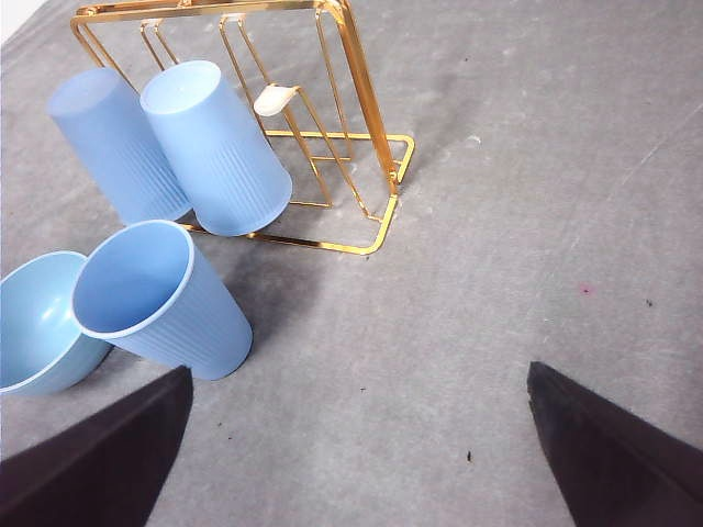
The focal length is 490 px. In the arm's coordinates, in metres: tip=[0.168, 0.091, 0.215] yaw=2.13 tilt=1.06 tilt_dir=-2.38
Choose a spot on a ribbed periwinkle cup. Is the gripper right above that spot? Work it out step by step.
Ribbed periwinkle cup: pixel (96, 110)
Going straight down, the gripper lands at: (477, 525)
Gap right in the picture ~ -0.204 m
Gap up in the picture ~ 0.238 m
Picture right, in the arm's axes = (cos(yaw), sin(yaw)) = (cos(2.13), sin(2.13)) = (-0.531, 0.848)
Picture up, in the arm's axes = (-sin(yaw), cos(yaw)) = (-0.848, -0.531)
Move = gap right * picture right + gap up * picture up = -0.204 * (-0.531, 0.848) + 0.238 * (-0.848, -0.531) = (-0.093, -0.299) m
New position = tip + move = (0.168, 0.091) + (-0.093, -0.299) = (0.075, -0.208) m
Length of the move = sqrt((-0.093)**2 + (-0.299)**2) = 0.313 m
Lined up (within 0.02 m)? 0.313 >= 0.02, so no
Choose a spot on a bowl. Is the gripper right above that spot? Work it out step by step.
Bowl: pixel (35, 296)
Going straight down, the gripper lands at: (477, 525)
Gap right in the picture ~ -0.335 m
Gap up in the picture ~ 0.178 m
Picture right, in the arm's axes = (cos(yaw), sin(yaw)) = (cos(2.13), sin(2.13)) = (-0.531, 0.848)
Picture up, in the arm's axes = (-sin(yaw), cos(yaw)) = (-0.848, -0.531)
Move = gap right * picture right + gap up * picture up = -0.335 * (-0.531, 0.848) + 0.178 * (-0.848, -0.531) = (0.027, -0.379) m
New position = tip + move = (0.168, 0.091) + (0.027, -0.379) = (0.195, -0.288) m
Length of the move = sqrt(0.027**2 + (-0.379)**2) = 0.380 m
Lined up (within 0.02 m)? 0.380 >= 0.02, so no
